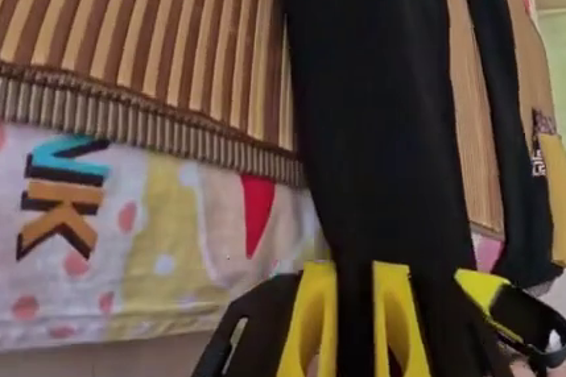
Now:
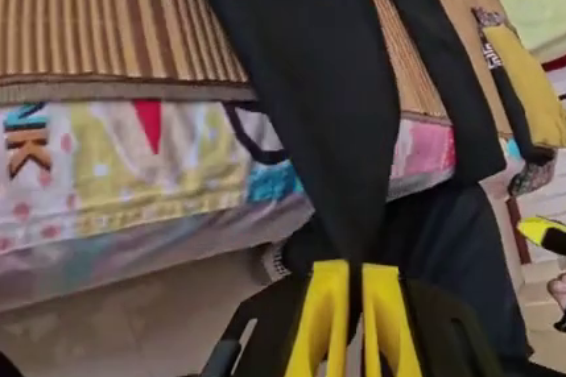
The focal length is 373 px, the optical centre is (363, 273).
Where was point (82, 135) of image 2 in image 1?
[155, 209]
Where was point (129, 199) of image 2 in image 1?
[190, 307]
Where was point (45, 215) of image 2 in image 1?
[60, 315]
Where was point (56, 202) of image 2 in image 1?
[83, 300]
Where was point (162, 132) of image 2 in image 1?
[264, 229]
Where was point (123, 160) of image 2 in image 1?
[202, 256]
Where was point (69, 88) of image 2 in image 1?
[154, 127]
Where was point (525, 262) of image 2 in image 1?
hidden
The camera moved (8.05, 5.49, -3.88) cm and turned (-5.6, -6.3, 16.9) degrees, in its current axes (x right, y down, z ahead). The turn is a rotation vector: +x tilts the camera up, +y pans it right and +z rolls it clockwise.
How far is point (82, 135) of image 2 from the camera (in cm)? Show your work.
Same point in image 1: (155, 209)
Lens distortion: too large to triangulate
Estimated depth: about 14.2 cm
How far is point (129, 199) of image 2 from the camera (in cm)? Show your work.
Same point in image 1: (190, 307)
Lens distortion: too large to triangulate
Estimated depth: about 17.5 cm
